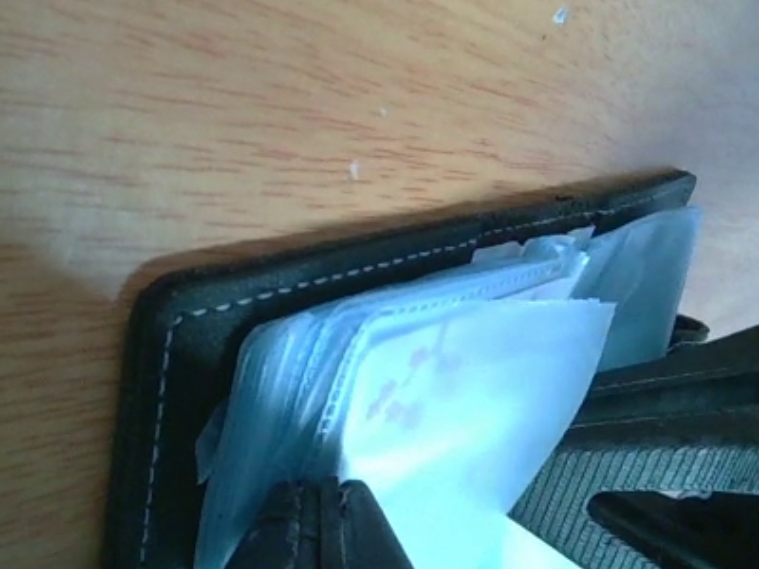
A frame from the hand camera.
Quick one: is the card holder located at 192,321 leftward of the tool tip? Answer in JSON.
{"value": true}
